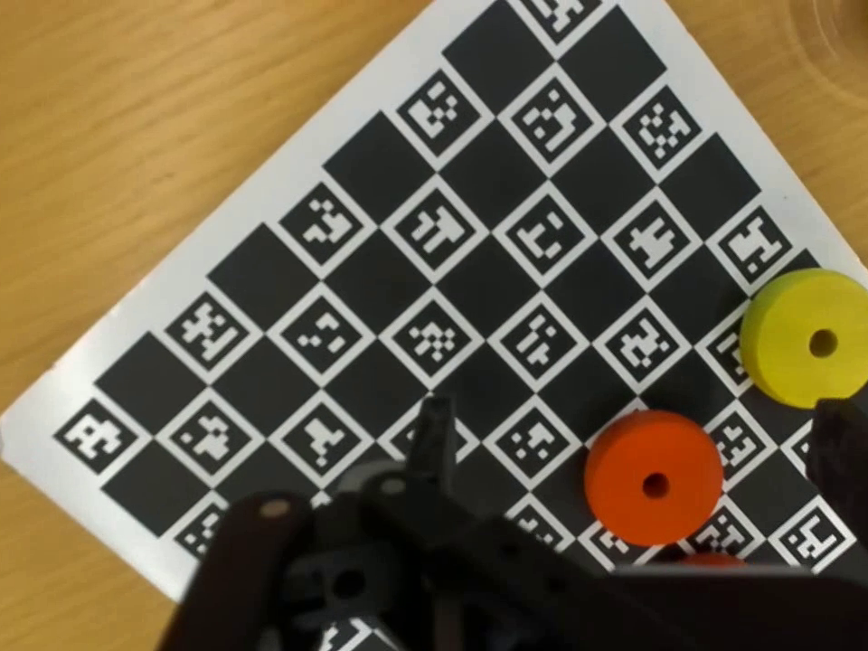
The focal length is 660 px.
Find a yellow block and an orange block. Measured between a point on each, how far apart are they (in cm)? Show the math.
Yellow block: pixel (812, 335), depth ≈ 17.8 cm
Orange block: pixel (653, 478), depth ≈ 18.2 cm
Gap in the image plane ≈ 5.7 cm
Depth gap = 18.2 - 17.8 = 0.4 cm
Total distance = √(gap in the image plane² + depth gap²) = √(5.7² + 0.4²) = 5.7 cm
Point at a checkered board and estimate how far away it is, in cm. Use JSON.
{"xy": [381, 270], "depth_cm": 16.9}
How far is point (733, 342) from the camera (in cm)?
18.1
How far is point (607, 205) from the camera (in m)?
0.171
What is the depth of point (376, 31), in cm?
16.8
